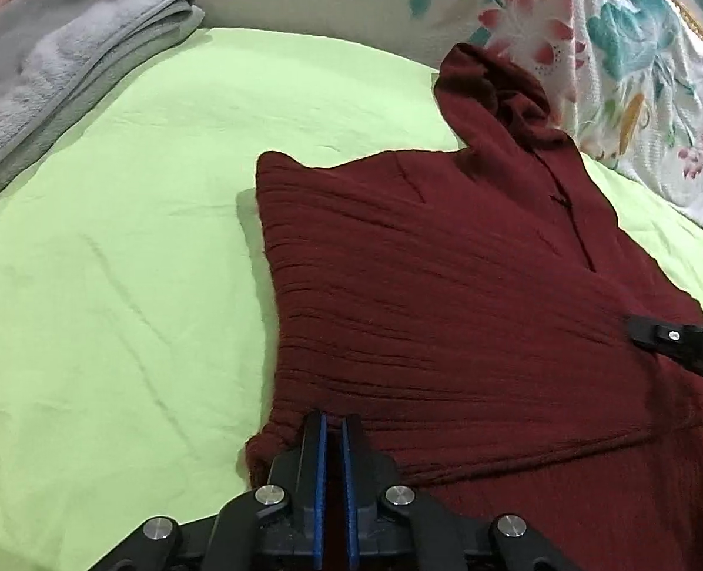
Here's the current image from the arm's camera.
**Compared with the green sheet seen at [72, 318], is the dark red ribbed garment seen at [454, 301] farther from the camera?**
yes

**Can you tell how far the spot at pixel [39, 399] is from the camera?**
The spot at pixel [39, 399] sits 9.3 centimetres from the camera.

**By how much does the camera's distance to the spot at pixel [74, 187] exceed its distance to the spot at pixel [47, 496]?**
The front-to-back separation from the spot at pixel [47, 496] back to the spot at pixel [74, 187] is 9.2 centimetres.

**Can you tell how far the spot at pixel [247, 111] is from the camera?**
The camera is separated from the spot at pixel [247, 111] by 24.4 centimetres.

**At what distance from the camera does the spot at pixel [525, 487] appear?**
Relative to the camera, the spot at pixel [525, 487] sits at a depth of 11.7 centimetres.

